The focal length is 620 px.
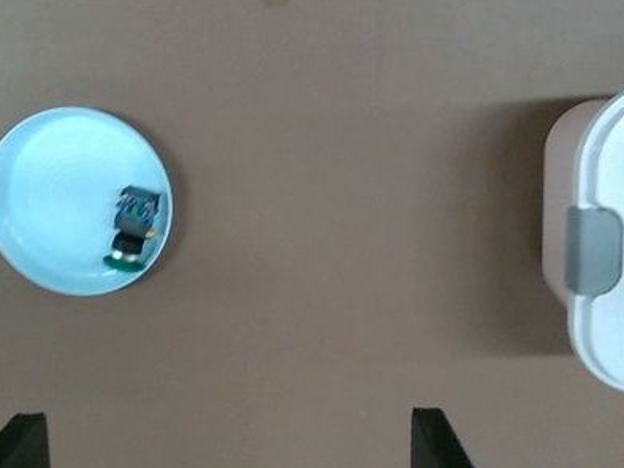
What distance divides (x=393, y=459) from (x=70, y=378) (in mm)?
354

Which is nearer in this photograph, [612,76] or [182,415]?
[612,76]

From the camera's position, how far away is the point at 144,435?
0.67m

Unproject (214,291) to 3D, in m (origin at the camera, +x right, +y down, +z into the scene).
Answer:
(-0.100, 0.058, 0.623)

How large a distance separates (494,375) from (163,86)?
1.446ft

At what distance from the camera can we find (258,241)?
23.97 inches

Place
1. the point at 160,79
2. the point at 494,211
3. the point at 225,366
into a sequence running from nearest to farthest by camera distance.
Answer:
the point at 160,79 → the point at 494,211 → the point at 225,366

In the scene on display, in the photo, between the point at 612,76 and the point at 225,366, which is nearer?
the point at 612,76

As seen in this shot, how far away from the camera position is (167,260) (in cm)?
61.3

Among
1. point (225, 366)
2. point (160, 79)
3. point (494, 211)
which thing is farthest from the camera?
point (225, 366)

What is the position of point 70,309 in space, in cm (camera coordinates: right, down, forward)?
(-25.1, 7.8, 62.7)

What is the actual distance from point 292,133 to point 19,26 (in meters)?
0.28

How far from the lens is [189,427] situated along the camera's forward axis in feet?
2.18

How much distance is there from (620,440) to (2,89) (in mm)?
719

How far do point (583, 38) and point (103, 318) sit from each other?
21.17 inches

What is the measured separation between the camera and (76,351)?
64.0 centimetres

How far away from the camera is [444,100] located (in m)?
0.57

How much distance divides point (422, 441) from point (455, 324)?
50.9cm

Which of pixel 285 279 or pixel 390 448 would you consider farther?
pixel 390 448

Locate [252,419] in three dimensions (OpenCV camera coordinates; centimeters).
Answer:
(-6.4, 19.6, 66.3)

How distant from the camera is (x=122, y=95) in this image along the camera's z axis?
56.8 centimetres

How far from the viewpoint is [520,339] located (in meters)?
0.64

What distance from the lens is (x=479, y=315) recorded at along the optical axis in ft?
2.08
